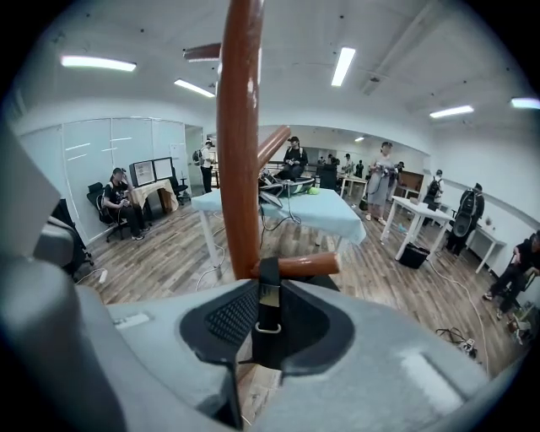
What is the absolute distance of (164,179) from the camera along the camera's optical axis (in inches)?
83.32

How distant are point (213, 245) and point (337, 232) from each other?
106.6cm

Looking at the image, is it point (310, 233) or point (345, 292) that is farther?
point (310, 233)

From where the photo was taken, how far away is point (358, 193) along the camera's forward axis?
4207 millimetres

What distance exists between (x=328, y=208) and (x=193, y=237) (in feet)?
6.004

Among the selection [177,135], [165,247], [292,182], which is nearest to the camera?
[292,182]

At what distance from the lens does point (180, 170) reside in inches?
126.67

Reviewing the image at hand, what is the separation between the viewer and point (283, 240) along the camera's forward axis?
1.728m

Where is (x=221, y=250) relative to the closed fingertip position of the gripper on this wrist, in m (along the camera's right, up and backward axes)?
(-0.627, -0.359, -1.406)

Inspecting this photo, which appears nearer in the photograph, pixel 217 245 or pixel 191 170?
pixel 217 245

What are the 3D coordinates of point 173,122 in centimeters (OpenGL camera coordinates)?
(-276.3, 265.7, -254.4)

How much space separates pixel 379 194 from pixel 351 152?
386.0cm

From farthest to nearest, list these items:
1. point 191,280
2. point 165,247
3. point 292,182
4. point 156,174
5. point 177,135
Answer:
point 177,135
point 156,174
point 165,247
point 191,280
point 292,182

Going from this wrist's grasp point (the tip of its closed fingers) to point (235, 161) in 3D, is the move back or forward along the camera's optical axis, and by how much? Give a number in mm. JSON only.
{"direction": "back", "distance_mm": 21}

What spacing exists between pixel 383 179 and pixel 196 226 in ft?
11.720

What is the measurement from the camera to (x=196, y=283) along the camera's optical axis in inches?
41.11

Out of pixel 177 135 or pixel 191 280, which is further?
pixel 177 135

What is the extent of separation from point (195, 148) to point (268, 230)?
4.078 meters

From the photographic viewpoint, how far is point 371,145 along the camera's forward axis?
13.992 feet

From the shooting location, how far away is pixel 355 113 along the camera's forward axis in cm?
265.2

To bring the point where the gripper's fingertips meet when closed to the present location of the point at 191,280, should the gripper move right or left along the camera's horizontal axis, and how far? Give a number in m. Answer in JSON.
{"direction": "left", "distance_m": 0.797}

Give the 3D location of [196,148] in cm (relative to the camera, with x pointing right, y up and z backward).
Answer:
(-264.7, 242.4, -374.9)

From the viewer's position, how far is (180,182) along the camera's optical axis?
3.298m

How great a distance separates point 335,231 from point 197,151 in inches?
142.77

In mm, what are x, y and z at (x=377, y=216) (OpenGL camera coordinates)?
(2356, 22, -2371)

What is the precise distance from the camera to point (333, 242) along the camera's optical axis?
1.700m

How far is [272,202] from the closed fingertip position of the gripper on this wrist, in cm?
63.4
